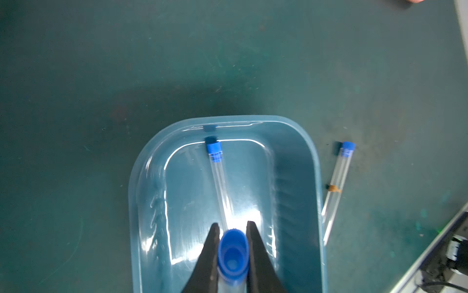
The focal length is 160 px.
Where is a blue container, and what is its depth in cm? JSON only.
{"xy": [270, 158], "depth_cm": 20.9}
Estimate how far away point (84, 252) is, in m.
0.154
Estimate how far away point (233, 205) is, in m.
0.196
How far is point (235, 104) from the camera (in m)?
0.201
